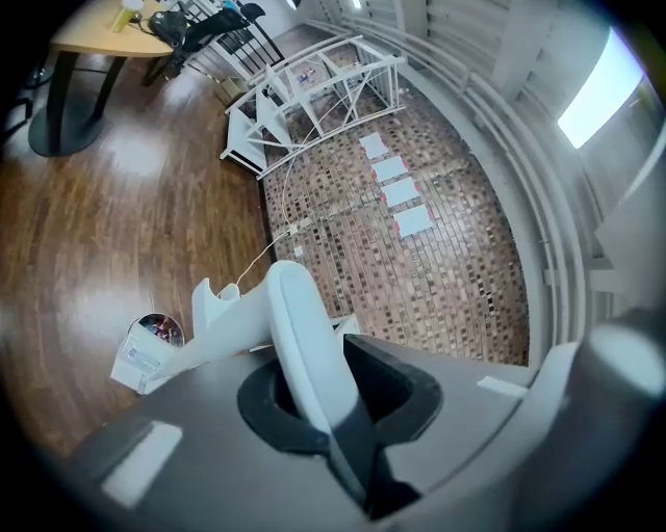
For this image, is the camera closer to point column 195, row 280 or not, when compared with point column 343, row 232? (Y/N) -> Y
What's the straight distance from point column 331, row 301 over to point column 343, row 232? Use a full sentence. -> From point column 331, row 301 to point column 343, row 232 it is 2.2 feet.
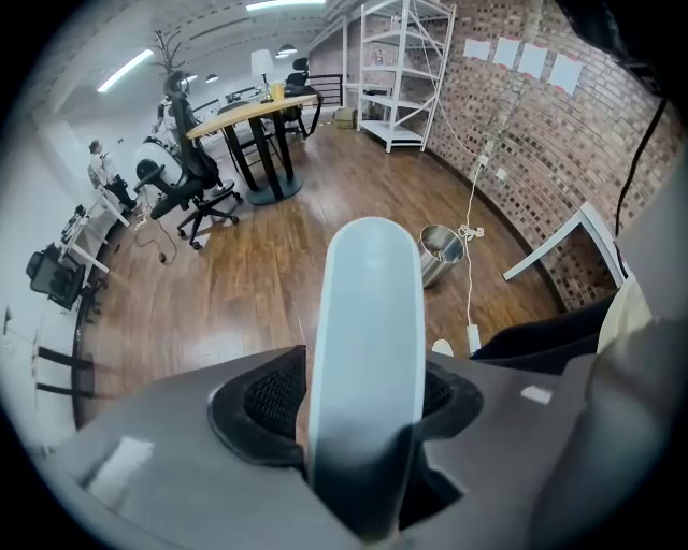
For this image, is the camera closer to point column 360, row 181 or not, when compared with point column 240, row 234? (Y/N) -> N
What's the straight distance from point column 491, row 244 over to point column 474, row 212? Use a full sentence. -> From point column 491, row 244 to point column 474, row 212 it is 1.3 feet.
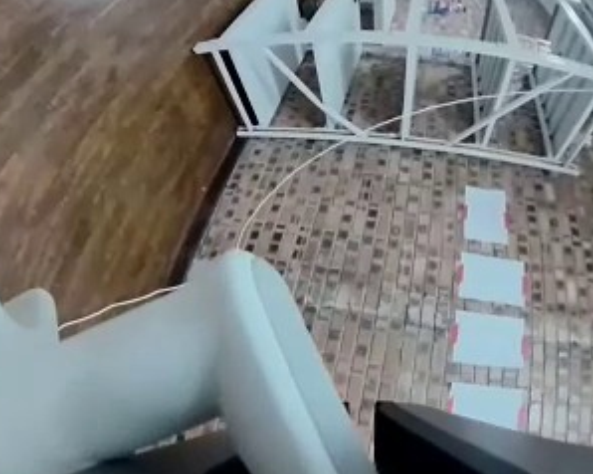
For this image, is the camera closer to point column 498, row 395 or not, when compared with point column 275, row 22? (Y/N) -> Y
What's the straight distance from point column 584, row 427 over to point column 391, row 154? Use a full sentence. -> From point column 584, row 427 to point column 391, row 154 it is 5.1 feet.
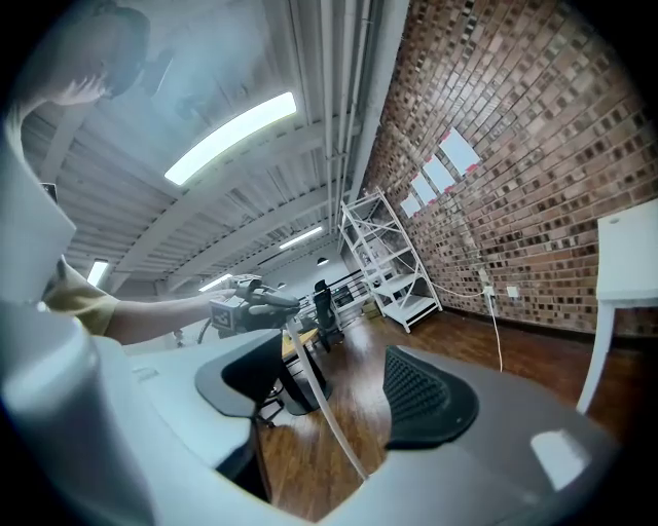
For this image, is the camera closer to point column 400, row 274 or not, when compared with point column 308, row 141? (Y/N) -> N
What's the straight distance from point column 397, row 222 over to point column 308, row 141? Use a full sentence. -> From point column 397, row 222 to point column 308, row 141 it is 5.1 feet.
